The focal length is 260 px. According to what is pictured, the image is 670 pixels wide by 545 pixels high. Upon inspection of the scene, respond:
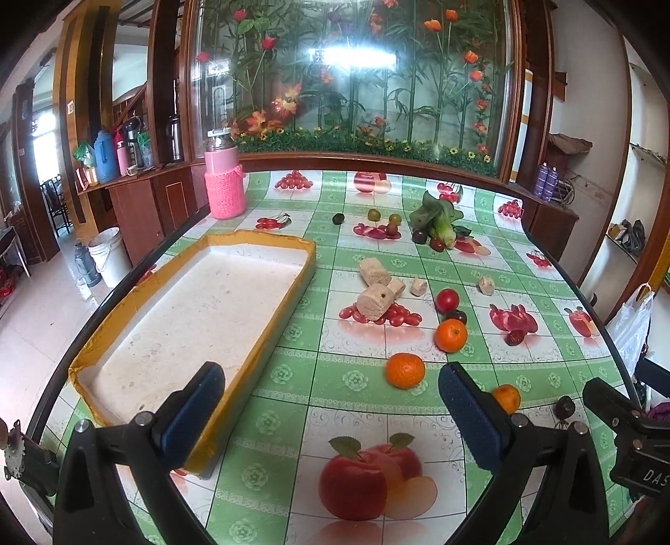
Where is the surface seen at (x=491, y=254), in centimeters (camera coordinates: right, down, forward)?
(31.4, -6.8, 42.9)

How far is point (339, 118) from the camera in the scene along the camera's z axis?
1112 millimetres

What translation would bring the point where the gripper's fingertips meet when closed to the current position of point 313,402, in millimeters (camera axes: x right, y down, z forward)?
(-15, 62, 74)

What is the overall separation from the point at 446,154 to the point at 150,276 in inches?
56.18

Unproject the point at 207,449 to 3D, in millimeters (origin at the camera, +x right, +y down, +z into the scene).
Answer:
(-80, 105, 130)

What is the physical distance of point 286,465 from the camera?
6.22 inches

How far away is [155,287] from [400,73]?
4.592 ft

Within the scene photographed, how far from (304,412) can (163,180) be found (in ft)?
4.853

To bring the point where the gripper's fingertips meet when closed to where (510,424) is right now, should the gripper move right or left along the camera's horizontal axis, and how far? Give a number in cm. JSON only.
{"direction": "right", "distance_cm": 5.8}

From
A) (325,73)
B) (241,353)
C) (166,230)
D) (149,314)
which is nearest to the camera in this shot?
(241,353)

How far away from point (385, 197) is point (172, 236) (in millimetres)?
469

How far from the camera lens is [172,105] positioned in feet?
3.407

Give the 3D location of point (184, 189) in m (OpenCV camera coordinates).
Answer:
(-0.846, -0.574, 1.229)

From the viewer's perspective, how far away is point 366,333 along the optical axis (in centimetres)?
26.9

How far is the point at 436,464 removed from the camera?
0.518 ft

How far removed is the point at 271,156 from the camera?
1.139 metres

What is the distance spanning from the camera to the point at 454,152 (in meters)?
1.147

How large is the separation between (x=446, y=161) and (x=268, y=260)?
125.9 cm

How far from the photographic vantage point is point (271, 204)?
1.798ft

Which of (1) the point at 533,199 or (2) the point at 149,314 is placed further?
(1) the point at 533,199

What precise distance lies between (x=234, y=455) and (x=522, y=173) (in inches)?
73.43

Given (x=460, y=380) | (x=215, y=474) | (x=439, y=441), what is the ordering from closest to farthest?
(x=460, y=380), (x=215, y=474), (x=439, y=441)

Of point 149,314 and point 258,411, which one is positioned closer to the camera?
point 258,411

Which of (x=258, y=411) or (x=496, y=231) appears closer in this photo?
(x=258, y=411)

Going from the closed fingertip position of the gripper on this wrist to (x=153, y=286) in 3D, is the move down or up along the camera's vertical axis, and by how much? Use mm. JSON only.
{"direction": "up", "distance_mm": 38}

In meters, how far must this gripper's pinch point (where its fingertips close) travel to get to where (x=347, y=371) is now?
0.112

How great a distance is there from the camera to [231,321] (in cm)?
27.1
